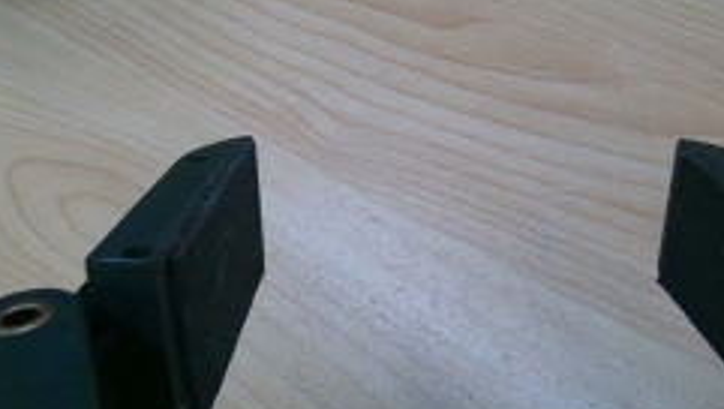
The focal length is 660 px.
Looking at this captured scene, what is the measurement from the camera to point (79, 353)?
0.063 meters

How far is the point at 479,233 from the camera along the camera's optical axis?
0.163 metres

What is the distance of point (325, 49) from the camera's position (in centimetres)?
20.9

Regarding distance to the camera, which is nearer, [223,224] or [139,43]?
[223,224]

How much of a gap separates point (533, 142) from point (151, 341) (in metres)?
0.134

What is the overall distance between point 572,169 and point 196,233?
12.5 centimetres

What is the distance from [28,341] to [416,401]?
0.089 meters

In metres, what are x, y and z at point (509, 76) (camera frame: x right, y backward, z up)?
(0.046, -0.198, 0.040)

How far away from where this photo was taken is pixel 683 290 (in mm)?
95

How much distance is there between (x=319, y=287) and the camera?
0.511 ft

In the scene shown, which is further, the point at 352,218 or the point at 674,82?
the point at 674,82

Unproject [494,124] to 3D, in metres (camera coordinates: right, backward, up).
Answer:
(0.038, -0.186, 0.023)

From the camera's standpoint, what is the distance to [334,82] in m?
0.199

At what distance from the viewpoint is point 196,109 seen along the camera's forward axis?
19.4 centimetres

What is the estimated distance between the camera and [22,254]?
0.165m

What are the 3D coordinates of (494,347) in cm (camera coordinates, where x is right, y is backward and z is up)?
(2.9, -14.4, -3.1)

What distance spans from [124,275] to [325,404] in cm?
7.8

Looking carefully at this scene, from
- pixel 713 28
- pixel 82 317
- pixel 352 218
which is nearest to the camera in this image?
pixel 82 317

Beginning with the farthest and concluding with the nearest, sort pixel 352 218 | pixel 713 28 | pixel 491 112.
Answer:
pixel 713 28 → pixel 491 112 → pixel 352 218

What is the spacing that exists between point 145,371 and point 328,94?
13.4 cm

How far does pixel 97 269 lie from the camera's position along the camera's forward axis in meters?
0.071

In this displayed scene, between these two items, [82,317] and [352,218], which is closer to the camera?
[82,317]

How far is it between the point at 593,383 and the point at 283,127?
0.106m
